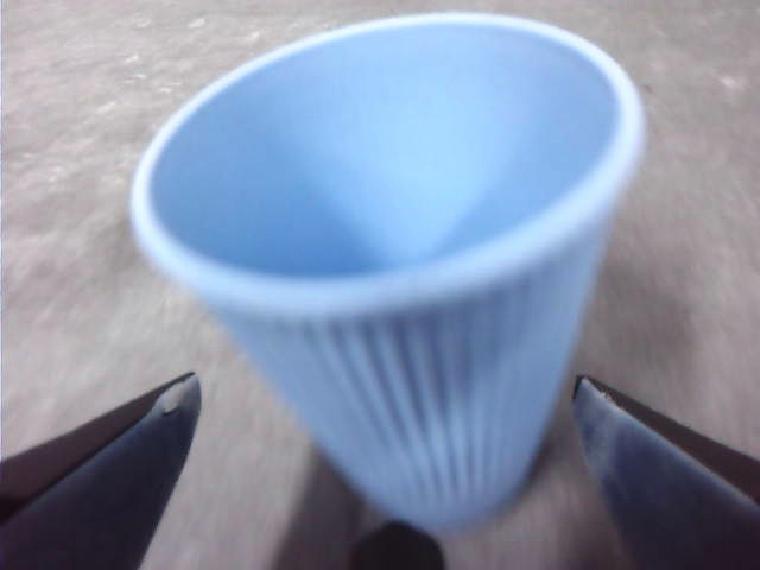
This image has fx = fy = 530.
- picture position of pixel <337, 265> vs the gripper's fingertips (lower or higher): higher
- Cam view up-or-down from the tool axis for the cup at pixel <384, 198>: up
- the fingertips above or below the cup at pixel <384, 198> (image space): below
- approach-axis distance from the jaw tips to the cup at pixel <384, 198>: 2 cm
